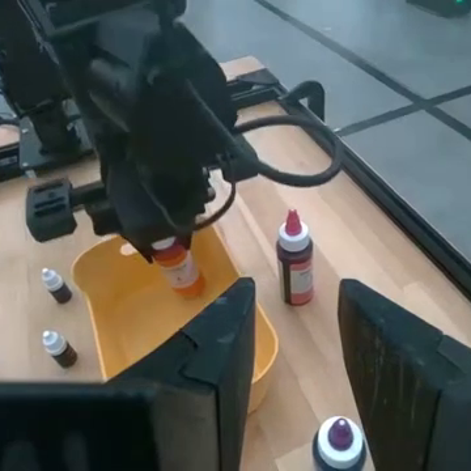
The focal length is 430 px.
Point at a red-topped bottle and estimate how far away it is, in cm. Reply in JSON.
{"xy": [293, 247], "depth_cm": 38.9}
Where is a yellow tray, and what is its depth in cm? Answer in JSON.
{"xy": [140, 312], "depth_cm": 45.3}
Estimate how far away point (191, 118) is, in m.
0.236
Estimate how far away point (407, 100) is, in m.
2.328
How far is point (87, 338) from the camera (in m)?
0.441
